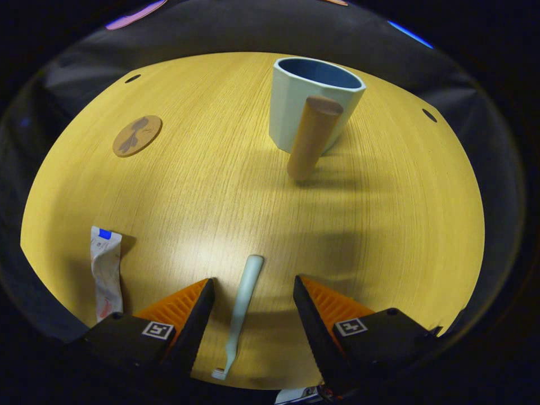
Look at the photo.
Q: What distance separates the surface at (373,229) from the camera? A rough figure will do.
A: 16 cm
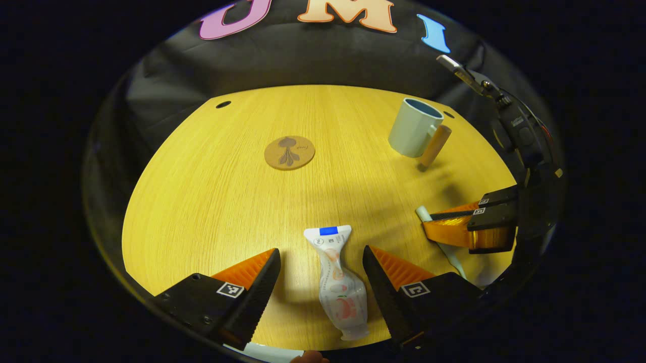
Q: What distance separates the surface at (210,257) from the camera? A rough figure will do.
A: 14 cm
